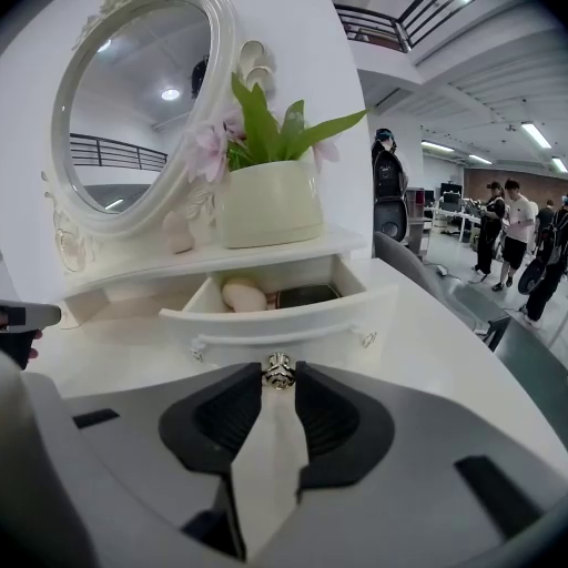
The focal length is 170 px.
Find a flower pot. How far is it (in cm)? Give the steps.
Position in the image: (269, 205)
Edges: (262, 164), (273, 245)
Size in the image = √((273 − 262)² + (245 − 164)²) = 82 px
Actual size ≈ 7.5 cm
Distance = focal length × actual size / size in the image = 170 × 7.5 / 82 = 15.5 cm
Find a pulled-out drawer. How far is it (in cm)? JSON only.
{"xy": [274, 316], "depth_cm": 10.2}
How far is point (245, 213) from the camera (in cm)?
14.9
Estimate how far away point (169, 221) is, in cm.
19.6
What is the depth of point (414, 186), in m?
2.59
